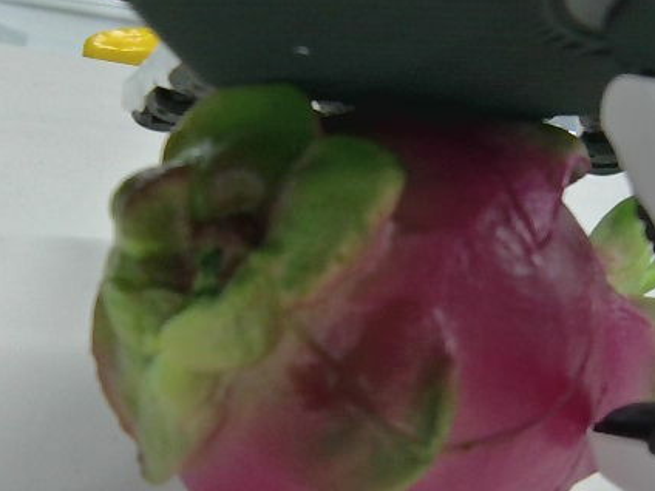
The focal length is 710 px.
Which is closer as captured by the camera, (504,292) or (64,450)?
(504,292)

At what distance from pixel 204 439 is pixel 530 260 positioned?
6.3cm

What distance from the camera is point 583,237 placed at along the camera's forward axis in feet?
0.47

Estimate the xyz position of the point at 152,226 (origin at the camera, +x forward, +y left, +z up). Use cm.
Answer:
(11.9, 2.8, 0.3)

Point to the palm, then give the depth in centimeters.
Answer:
(518, 2), 8.0 centimeters

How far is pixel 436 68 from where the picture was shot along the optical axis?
3.87 inches

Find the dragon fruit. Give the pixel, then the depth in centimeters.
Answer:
[408,385], 10.8 centimeters

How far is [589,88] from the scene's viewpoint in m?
0.10

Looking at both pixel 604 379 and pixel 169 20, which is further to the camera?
pixel 604 379

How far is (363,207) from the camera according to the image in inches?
4.13

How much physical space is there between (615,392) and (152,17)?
0.11 m

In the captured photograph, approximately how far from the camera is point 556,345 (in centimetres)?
12.6

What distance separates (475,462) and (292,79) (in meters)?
0.07

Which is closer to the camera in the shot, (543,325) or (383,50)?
(383,50)

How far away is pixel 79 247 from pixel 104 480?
12.1cm

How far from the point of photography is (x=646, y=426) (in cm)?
10.8

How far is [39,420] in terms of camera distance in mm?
194

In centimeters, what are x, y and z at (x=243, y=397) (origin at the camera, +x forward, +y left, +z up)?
(10.9, 1.3, -2.3)

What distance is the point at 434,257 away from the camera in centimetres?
11.4
